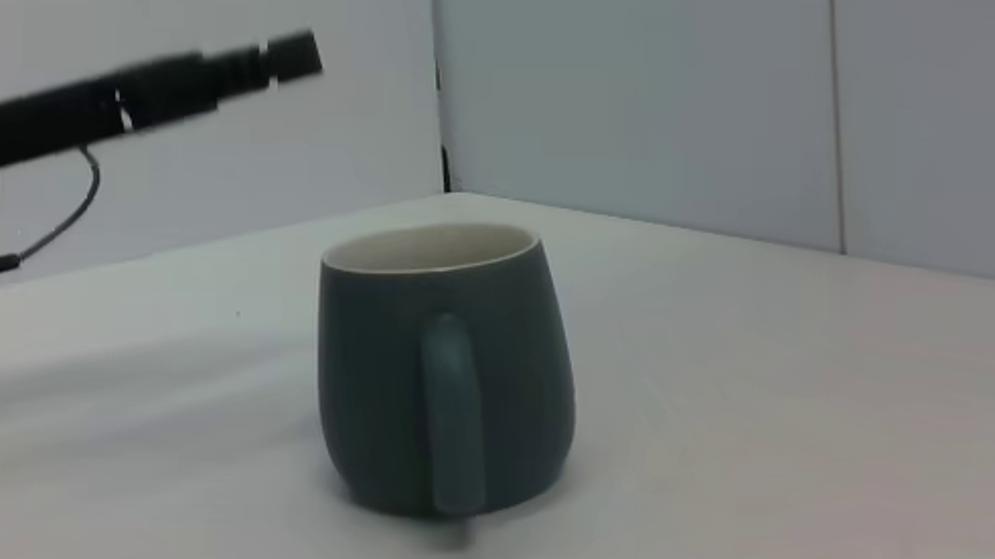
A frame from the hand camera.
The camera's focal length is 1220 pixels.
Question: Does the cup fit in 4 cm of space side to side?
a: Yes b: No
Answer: b

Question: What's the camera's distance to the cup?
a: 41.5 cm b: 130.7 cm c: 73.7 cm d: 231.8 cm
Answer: a

